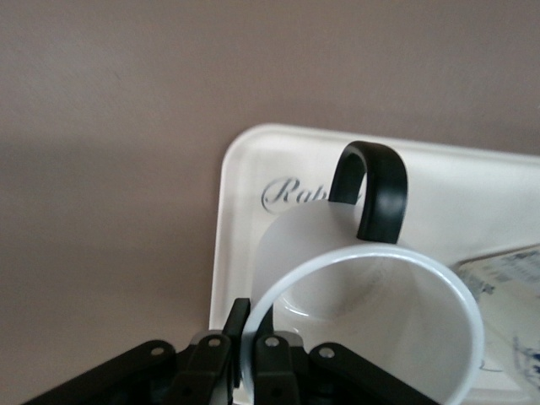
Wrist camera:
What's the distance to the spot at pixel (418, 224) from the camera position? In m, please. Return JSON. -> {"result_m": 0.244}
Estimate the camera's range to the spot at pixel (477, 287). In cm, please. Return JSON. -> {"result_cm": 24.1}
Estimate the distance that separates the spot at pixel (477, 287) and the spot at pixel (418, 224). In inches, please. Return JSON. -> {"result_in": 2.5}
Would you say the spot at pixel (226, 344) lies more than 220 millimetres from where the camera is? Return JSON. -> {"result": false}
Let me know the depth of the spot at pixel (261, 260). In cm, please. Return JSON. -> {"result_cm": 15.8}
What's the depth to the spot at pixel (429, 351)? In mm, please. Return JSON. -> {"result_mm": 151}
